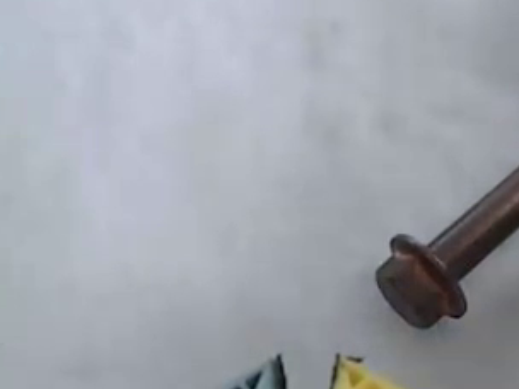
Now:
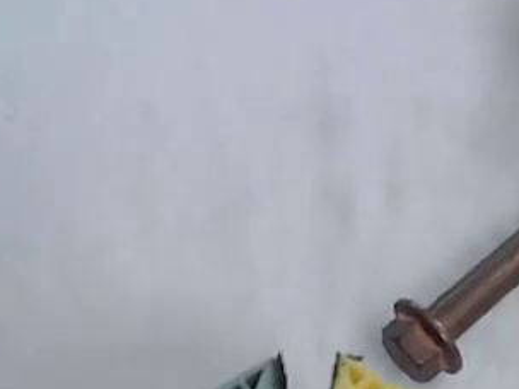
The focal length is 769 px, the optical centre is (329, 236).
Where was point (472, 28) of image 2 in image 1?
out of view
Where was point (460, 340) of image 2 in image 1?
[464, 280]
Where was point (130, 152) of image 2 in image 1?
[100, 76]
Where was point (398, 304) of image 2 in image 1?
[395, 241]
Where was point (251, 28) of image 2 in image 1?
out of view
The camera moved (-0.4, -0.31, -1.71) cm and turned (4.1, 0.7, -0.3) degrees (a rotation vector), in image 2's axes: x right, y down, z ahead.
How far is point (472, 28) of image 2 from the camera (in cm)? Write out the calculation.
In image 1: out of view, so can't triangulate
Depth ≈ 20.8 cm
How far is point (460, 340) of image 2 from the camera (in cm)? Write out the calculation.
In image 1: (464, 280)
Lens distortion: small
Without the rotation = (464, 280) rotated by (-4.1, -0.7, 0.3) degrees = (455, 336)
Parallax in x = 455 - 460 = -5 px, too small to triangulate
Depth ≈ 17.8 cm
